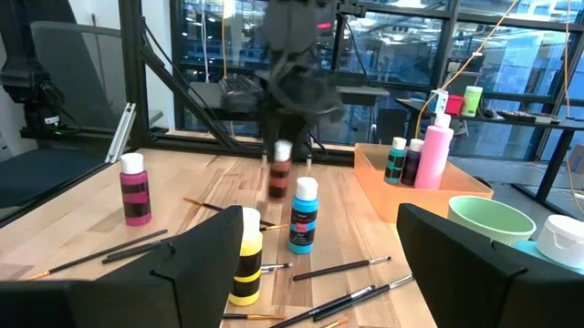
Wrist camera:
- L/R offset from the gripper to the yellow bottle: Left by 65 millimetres.
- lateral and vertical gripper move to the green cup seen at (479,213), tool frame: Right by 207 millimetres, down by 124 millimetres.
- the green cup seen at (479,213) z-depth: 351 millimetres.
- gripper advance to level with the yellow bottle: 136 millimetres.
